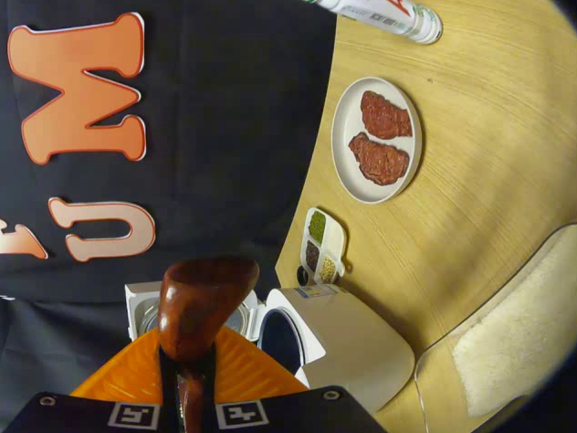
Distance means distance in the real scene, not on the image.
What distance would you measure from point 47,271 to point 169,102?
779mm

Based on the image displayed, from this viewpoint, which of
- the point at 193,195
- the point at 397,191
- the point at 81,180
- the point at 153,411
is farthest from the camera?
the point at 193,195

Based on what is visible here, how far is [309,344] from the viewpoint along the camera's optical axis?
1.252 ft

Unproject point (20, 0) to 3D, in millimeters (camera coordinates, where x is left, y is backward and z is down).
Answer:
(464, -229, -494)

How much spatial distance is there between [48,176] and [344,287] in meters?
0.762

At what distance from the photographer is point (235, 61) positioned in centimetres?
52.7

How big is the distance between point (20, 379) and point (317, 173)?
1417 millimetres

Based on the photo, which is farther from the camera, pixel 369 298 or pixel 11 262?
pixel 11 262

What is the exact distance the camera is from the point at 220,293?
88mm

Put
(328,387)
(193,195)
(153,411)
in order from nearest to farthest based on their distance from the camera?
(153,411), (328,387), (193,195)

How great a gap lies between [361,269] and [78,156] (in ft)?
2.236

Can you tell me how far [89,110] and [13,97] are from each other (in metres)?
0.196

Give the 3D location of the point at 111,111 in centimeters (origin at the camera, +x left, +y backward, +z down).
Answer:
(35.8, -49.7, -25.3)

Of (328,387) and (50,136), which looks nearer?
(328,387)

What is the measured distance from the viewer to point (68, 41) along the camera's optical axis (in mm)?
350

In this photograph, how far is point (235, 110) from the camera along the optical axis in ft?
2.009

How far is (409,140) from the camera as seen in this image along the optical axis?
39.1 cm

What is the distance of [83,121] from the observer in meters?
0.485

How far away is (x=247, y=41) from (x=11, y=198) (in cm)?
76.8

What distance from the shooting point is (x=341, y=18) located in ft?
1.527

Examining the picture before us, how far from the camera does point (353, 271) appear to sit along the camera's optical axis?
0.580 meters

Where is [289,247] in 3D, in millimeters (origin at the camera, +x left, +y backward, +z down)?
(-7, -908, 106)

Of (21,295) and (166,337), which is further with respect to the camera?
(21,295)
